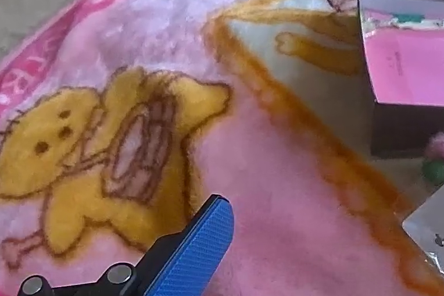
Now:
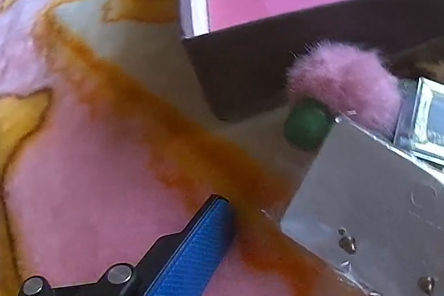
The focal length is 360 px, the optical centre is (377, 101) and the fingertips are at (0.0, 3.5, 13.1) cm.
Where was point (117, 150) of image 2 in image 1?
[293, 151]
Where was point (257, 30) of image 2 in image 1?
[421, 112]
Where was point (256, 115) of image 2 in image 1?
[398, 158]
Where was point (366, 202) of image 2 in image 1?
out of view
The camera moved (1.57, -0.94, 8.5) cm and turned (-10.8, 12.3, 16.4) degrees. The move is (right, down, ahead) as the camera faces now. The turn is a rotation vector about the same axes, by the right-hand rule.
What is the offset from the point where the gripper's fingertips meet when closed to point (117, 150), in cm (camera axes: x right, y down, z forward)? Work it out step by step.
In image 1: (293, 151)
Lens distortion: too large to triangulate
Depth by eye ~ 12.0 cm
Right of the camera ~ -10.8 cm
Down from the camera ~ 2.1 cm
Offset = (right, down, depth) - fingertips = (-10.8, 2.1, 12.0) - (0.0, 3.5, 13.1) = (-10.8, -1.4, -1.1) cm
Between the fingers? no
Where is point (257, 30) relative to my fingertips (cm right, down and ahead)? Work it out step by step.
In image 1: (421, 112)
Lens distortion: too large to triangulate
Depth by eye ~ 11.1 cm
Right of the camera ~ -3.9 cm
Down from the camera ~ -2.3 cm
Offset = (right, down, depth) - fingertips = (-3.9, -2.3, 11.1) - (0.0, 3.5, 13.1) = (-3.9, -5.8, -2.0) cm
Between the fingers? no
